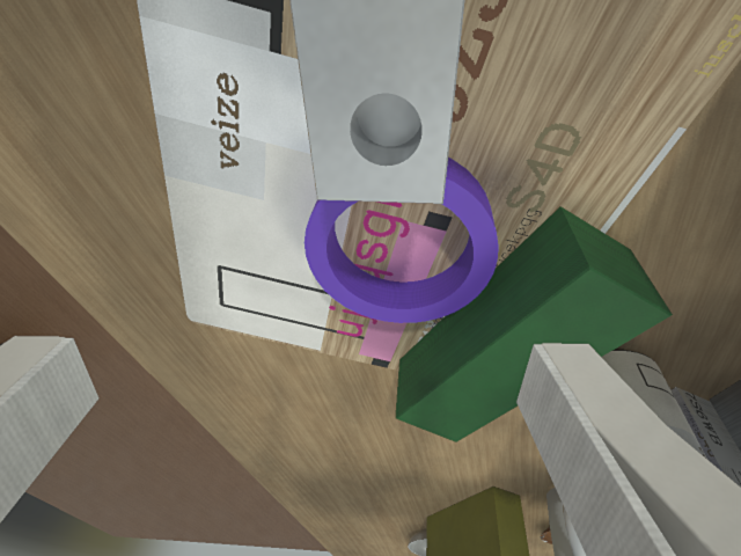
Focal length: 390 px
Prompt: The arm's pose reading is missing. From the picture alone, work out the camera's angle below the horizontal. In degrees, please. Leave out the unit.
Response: 48

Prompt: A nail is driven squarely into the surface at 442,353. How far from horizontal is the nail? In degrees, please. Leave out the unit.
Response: 0

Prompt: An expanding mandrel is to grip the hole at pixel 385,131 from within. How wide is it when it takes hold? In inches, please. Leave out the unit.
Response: 0.9

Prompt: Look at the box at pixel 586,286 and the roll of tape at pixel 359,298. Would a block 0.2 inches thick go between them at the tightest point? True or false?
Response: True

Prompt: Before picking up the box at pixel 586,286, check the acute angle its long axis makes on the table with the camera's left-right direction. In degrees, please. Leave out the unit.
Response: 62

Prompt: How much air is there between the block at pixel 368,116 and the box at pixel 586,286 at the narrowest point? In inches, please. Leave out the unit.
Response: 2.9

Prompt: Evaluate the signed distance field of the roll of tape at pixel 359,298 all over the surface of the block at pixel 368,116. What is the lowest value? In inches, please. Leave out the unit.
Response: 0.3

